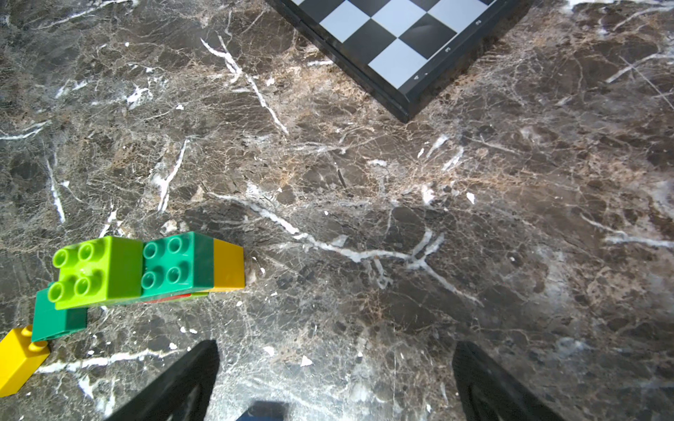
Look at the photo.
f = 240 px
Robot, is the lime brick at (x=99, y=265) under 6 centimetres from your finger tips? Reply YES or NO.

NO

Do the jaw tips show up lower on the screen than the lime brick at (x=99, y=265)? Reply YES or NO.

YES

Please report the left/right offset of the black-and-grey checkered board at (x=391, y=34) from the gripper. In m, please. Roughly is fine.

0.05 right

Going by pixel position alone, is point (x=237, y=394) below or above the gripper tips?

below

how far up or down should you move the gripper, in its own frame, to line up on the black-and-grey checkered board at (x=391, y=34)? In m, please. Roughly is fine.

0.12 up

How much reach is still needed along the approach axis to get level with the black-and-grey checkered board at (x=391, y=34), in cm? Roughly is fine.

17

